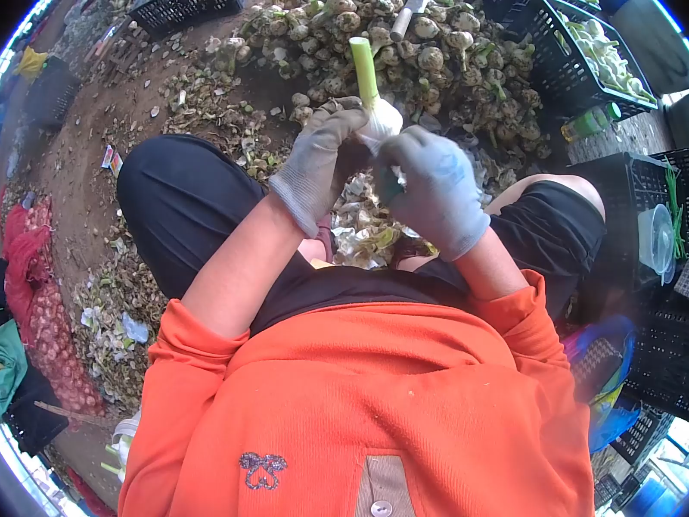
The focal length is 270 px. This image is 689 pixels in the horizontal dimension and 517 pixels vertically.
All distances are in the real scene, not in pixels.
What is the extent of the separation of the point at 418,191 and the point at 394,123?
86mm

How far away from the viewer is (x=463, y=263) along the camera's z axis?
0.247m

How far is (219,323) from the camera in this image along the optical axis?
0.232 meters

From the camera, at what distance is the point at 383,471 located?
0.388 feet

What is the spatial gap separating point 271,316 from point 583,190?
43.9 cm

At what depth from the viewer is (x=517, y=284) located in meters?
0.240

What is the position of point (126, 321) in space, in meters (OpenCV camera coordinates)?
(-0.781, 0.217, 0.697)

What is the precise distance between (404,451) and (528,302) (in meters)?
0.194

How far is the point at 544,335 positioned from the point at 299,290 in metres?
0.288

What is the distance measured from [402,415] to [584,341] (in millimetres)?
568

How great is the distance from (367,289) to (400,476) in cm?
17.4

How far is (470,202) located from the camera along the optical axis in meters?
0.228

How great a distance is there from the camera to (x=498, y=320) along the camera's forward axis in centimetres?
23.6

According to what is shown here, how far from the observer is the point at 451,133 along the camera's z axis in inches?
23.42

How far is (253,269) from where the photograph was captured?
0.777ft

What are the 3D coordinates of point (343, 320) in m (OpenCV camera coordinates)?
(-0.001, 0.052, 0.220)

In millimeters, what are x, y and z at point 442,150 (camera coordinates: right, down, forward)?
(86, -96, 210)

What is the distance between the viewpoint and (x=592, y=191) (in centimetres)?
24.5
